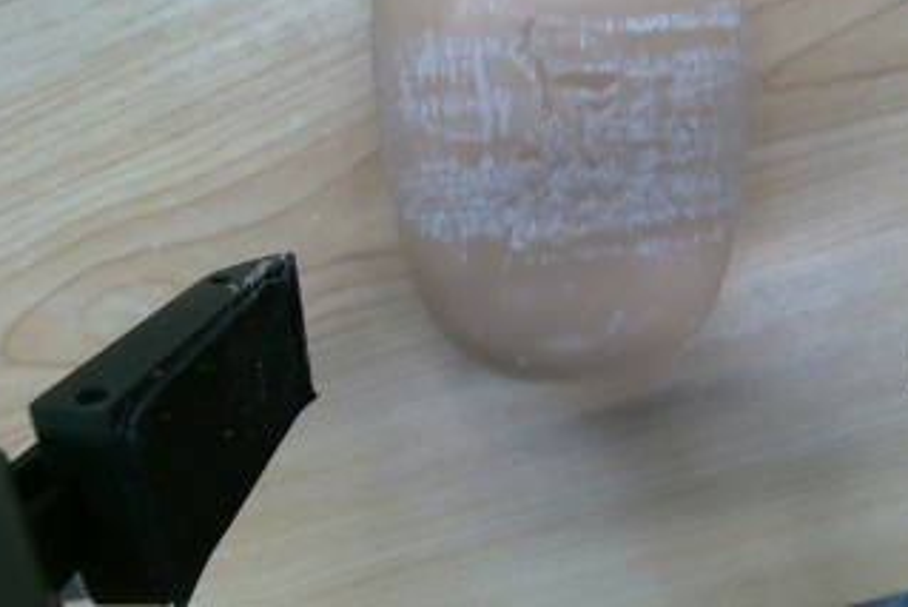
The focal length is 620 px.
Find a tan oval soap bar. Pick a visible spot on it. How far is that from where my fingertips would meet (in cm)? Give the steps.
Where the fingertips would meet: at (599, 306), depth ≈ 11.4 cm
Tan oval soap bar: at (562, 64), depth ≈ 8.5 cm
Forward = object depth - fingertip depth = 8.5 - 11.4 = -2.9 cm
Right of the fingertips ≈ -0.7 cm
Down from the fingertips ≈ -3.5 cm
Distance = sqrt(forward^2 + right^2 + down^2) = sqrt((-2.9)^2 + (-0.7)^2 + (-3.5)^2) = 4.6 cm
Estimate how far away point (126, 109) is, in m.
0.114
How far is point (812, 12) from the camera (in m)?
0.107
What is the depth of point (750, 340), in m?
0.127
